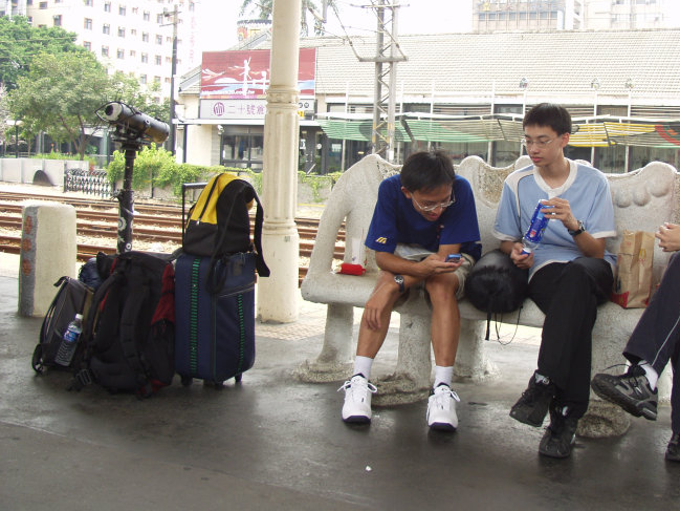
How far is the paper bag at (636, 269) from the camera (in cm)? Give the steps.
Edge pixels: (640, 231), (630, 308)
True size ~ 34.5 cm
Size in pixels = sqrt((640 - 630)**2 + (308 - 231)**2) = 78 px
Focal length ~ 790 px
Distance = focal length * true size / size in pixels = 790 * 34.5 / 78 = 349.4 cm
